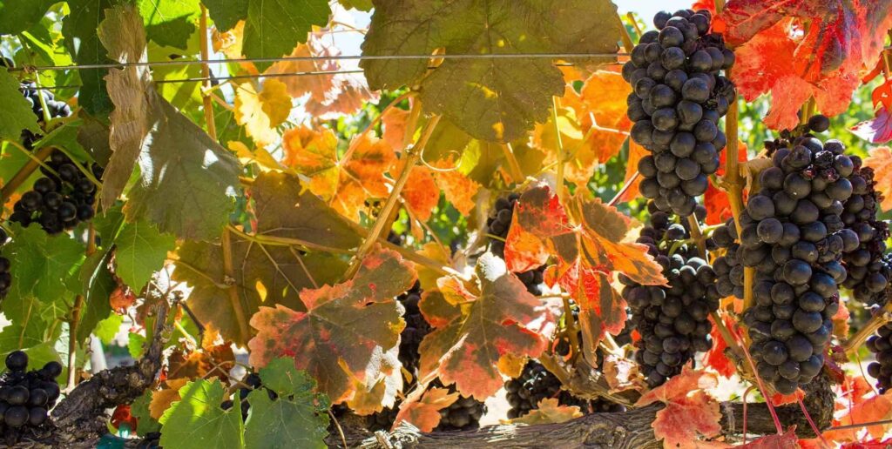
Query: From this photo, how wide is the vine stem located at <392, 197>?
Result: 8 millimeters
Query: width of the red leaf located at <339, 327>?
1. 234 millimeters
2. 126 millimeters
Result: 2
